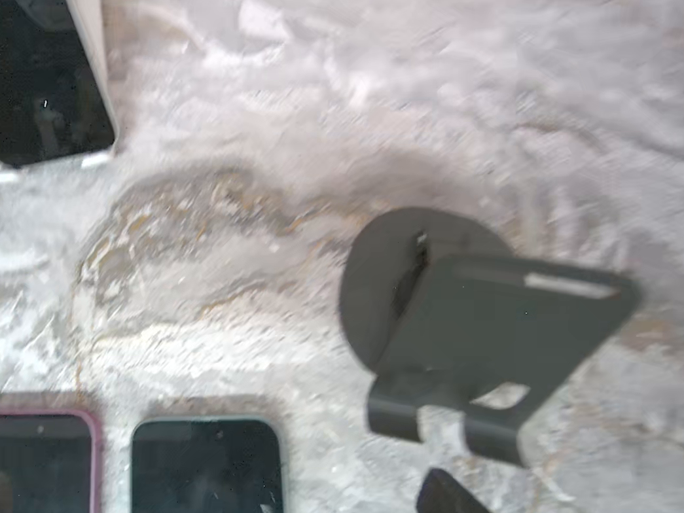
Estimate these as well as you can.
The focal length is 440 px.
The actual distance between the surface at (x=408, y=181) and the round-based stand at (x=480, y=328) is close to 10.4 centimetres.
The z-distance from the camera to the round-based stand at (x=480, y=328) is 15.2 centimetres.
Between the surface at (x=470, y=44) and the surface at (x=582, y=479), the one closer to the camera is the surface at (x=582, y=479).
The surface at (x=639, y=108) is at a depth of 26.2 centimetres.
